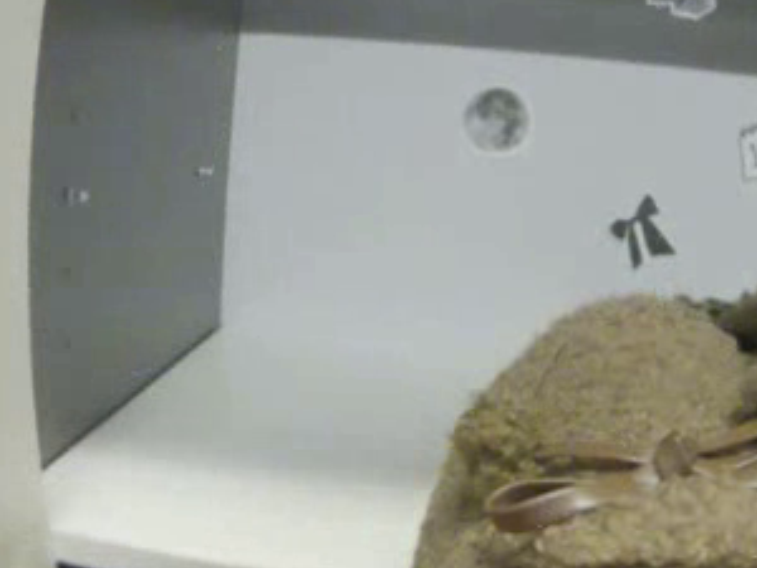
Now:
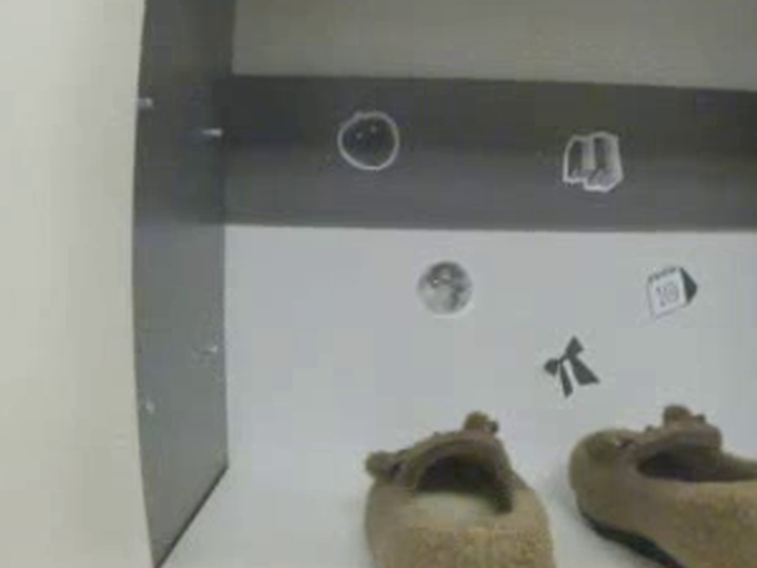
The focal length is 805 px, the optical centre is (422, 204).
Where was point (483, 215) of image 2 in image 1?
[547, 38]
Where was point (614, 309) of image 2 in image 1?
[700, 165]
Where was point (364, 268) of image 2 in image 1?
[402, 90]
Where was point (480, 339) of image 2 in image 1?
[537, 187]
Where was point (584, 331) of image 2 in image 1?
[660, 190]
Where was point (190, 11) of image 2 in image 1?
out of view
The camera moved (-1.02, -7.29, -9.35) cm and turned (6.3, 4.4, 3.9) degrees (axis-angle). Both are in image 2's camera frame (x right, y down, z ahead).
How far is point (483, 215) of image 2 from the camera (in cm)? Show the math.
In image 1: (547, 38)
Lens distortion: too large to triangulate
Depth ~ 59.4 cm
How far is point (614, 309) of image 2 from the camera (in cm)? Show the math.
In image 1: (700, 165)
Lens distortion: too large to triangulate
Depth ~ 59.7 cm
